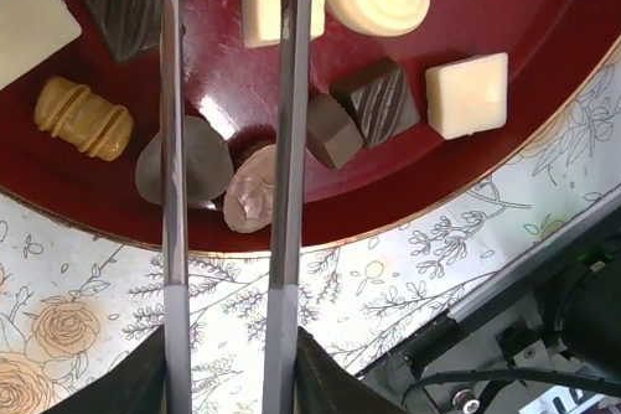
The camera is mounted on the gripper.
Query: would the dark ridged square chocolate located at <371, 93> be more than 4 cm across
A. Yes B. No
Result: B.
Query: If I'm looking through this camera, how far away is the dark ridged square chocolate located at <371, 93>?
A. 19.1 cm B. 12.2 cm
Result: A.
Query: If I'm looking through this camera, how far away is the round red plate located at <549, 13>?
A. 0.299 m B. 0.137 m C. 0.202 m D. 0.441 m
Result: C.
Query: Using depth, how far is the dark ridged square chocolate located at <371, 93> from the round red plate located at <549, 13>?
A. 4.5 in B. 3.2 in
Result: B.
